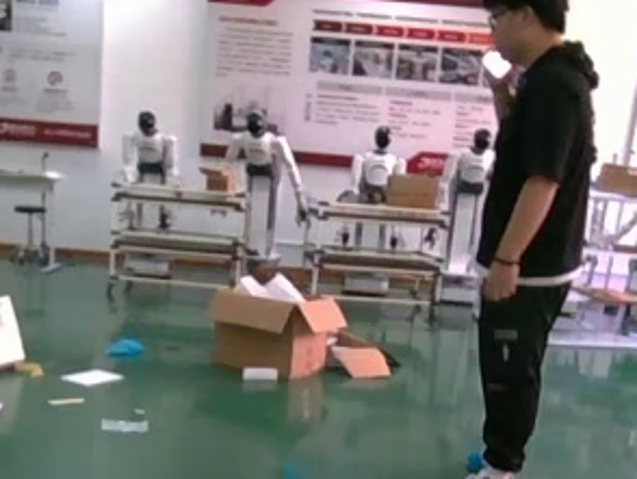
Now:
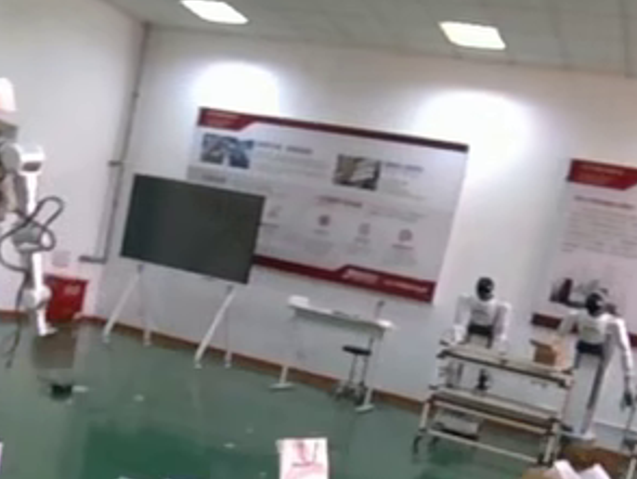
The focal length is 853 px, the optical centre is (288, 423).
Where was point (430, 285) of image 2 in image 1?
[92, 128]
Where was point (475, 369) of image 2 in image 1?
[154, 207]
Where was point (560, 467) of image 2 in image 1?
[245, 282]
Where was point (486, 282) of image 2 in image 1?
[147, 117]
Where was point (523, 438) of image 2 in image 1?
[214, 270]
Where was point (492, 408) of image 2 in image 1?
[178, 243]
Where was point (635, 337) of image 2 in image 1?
[300, 153]
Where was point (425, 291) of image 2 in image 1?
[89, 136]
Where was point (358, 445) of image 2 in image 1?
[53, 307]
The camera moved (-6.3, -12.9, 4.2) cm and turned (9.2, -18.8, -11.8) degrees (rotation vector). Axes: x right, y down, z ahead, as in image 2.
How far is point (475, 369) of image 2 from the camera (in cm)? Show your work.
In image 1: (154, 207)
Lens distortion: small
Corrected for the turn = (154, 207) rotated by (-9.2, 18.8, 11.8) degrees = (467, 354)
Shift in y = 354 − 369 = -15 px
Pixels from centre = 354 − 423 = -69 px
Depth = (focal length × move down − pixels from centre × move ahead) ÷ shift = (853 × (-12.9) − (-69) × 4.2) ÷ (-15) = (-11003.7 − (-289.8)) ÷ (-15) = -10713.9 ÷ (-15) = 714.3 cm
